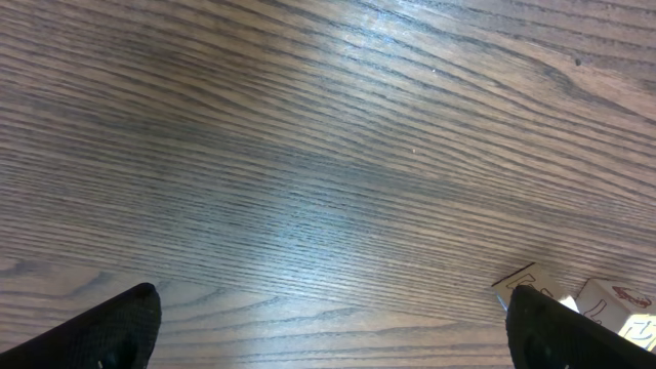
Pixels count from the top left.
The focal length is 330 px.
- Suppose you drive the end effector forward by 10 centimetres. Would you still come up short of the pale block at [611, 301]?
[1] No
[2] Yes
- [1] No
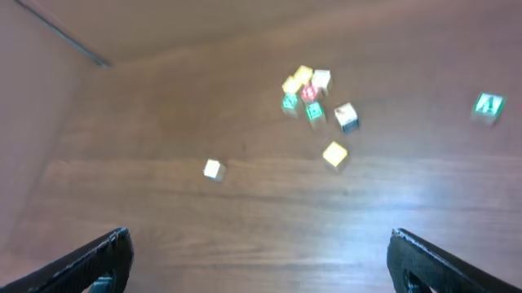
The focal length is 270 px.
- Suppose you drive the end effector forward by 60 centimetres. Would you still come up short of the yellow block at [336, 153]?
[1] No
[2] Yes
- [1] No
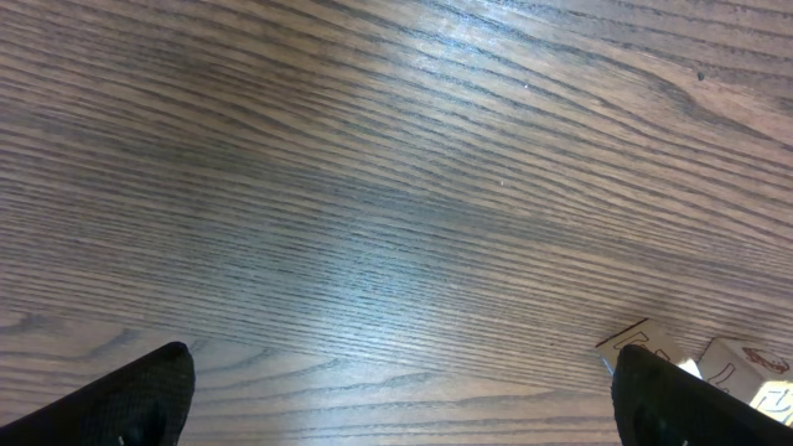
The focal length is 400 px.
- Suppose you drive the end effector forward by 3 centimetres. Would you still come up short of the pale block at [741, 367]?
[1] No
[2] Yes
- [2] Yes
